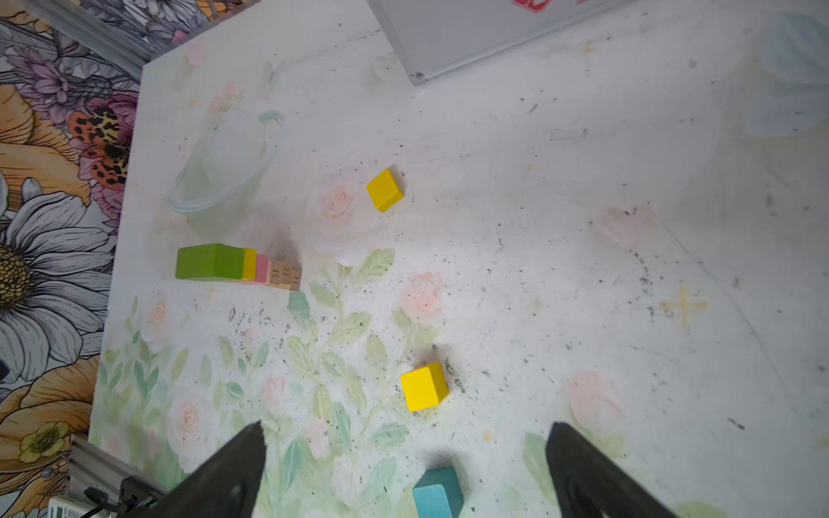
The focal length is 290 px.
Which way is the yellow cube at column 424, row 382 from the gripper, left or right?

That's right.

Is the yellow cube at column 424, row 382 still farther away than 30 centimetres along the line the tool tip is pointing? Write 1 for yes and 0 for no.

0

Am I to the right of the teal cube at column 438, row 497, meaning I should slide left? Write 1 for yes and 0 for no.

0

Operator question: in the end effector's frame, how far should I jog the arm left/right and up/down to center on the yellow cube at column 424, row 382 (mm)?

Move the gripper 17 millimetres to the right and 101 millimetres down.

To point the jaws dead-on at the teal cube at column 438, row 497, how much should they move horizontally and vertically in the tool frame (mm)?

Aligning the claw with the teal cube at column 438, row 497 in the end effector's frame takes 27 millimetres to the right and 166 millimetres down.

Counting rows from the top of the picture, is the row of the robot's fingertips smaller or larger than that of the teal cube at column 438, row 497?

The row number is smaller for the robot's fingertips.

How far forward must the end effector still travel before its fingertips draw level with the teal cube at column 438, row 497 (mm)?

70 millimetres in the pointing direction.

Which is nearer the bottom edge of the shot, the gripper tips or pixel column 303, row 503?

Pixel column 303, row 503 is closer to the bottom edge than the gripper tips.

